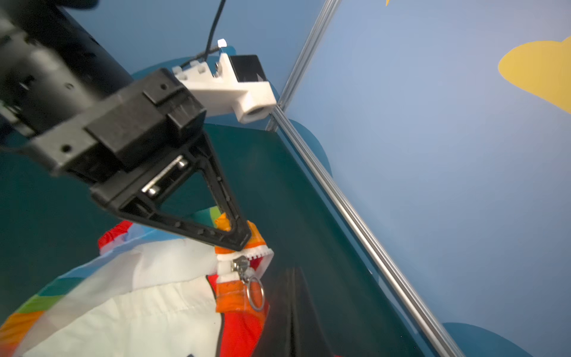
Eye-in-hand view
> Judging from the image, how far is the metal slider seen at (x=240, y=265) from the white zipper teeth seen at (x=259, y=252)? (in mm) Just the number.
15
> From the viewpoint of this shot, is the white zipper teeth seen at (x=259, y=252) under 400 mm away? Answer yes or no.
yes
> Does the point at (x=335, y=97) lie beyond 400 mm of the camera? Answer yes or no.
yes
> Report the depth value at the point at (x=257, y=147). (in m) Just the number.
0.736
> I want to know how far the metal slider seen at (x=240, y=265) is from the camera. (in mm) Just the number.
141
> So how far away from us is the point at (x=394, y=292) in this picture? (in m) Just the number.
0.506
